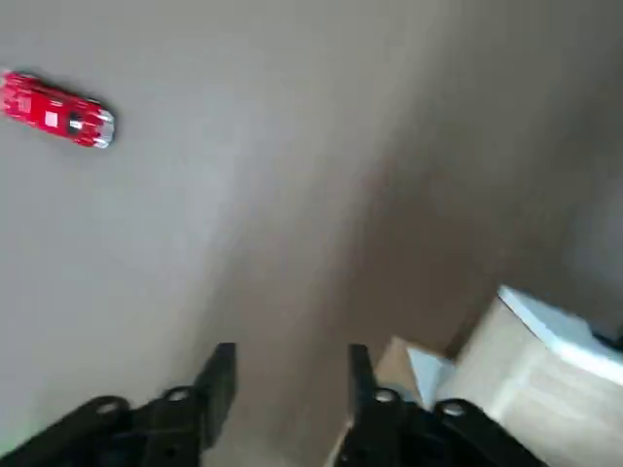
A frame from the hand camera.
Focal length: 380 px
is pixel [156, 270] further away than 100 cm from cam
(yes/no)
Answer: No
I want to know how far pixel [593, 23] is from pixel [463, 83]. (in cm)
Answer: 11.6 cm
Depth reading at pixel [210, 349] (cm)?
Answer: 47.2 cm
Report the depth difference of pixel [307, 279] with respect to pixel [463, 90]. (in cm)
Answer: 7.5 cm
Let me know whether pixel [463, 83] is farther from the camera than 60 cm. (yes/no)
Answer: No
